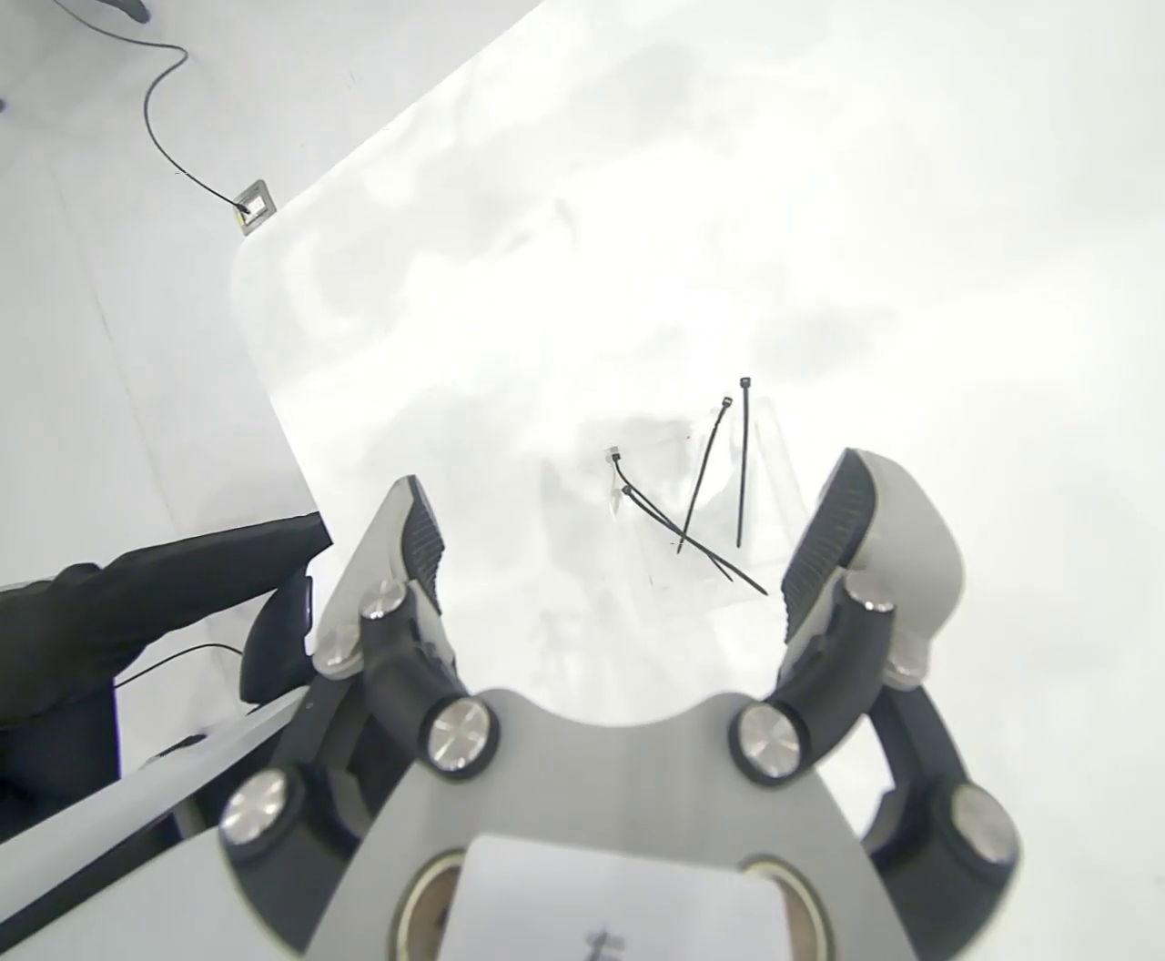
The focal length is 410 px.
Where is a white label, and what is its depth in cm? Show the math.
Location: (528, 899)
Opposite edges: (454, 898), (783, 898)
Size in the image = 783 - 454 = 329 px
True size ~ 3.5 cm
Depth = focal length * true size / size in the image = 410 * 3.5 / 329 = 4.4 cm
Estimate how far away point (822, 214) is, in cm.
23.0
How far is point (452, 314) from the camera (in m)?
0.268
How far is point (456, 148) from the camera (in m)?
0.273
